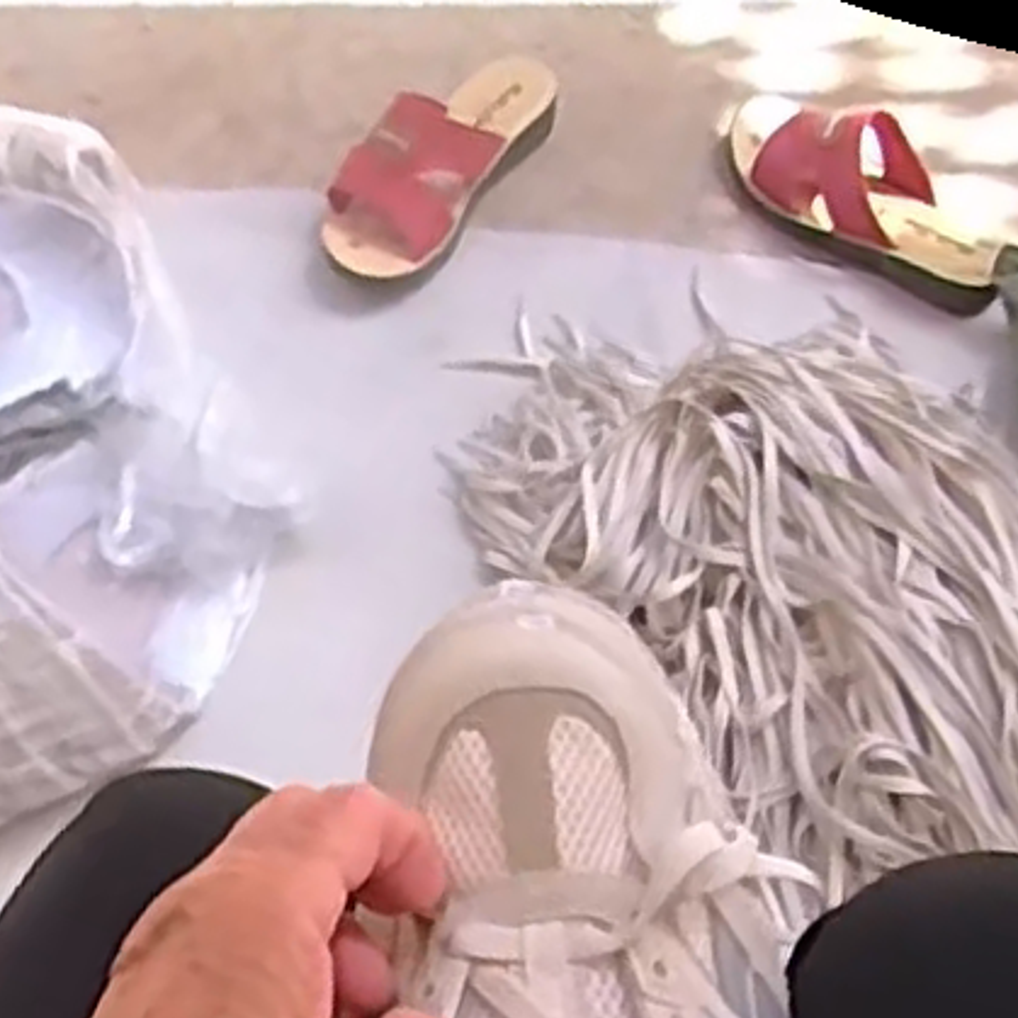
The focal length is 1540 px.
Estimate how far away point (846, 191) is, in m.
1.06
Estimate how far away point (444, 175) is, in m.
1.05
